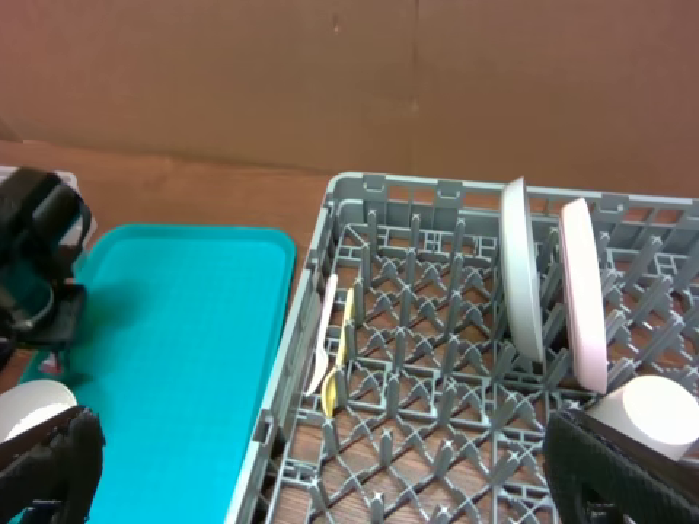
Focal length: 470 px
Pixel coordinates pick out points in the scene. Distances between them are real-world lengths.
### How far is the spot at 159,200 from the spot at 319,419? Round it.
~46 cm.

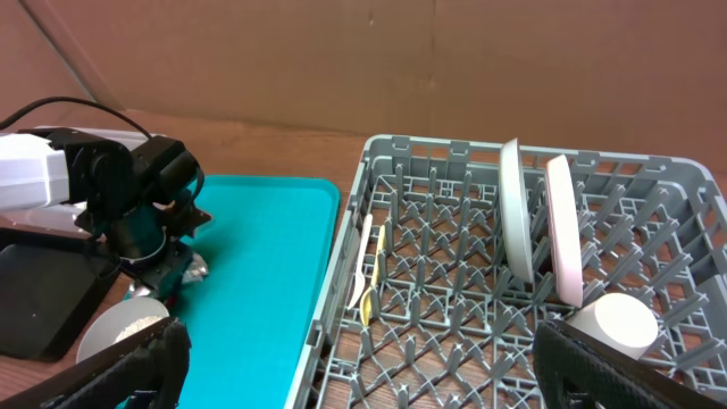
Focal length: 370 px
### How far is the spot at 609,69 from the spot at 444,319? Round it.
~44 cm.

